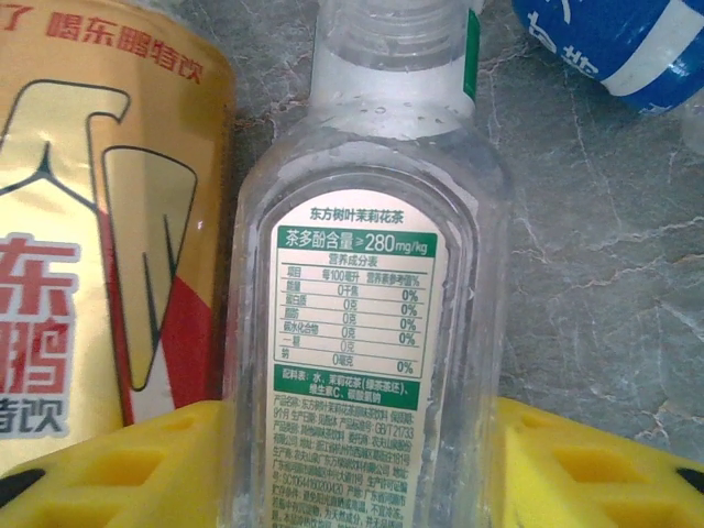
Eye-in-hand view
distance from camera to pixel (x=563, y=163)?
approx. 0.128m

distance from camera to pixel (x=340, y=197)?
approx. 0.079m

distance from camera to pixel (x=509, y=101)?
approx. 0.131m

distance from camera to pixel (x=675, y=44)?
approx. 0.083m

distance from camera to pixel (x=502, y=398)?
approx. 0.092m

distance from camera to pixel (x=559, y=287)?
approx. 0.127m

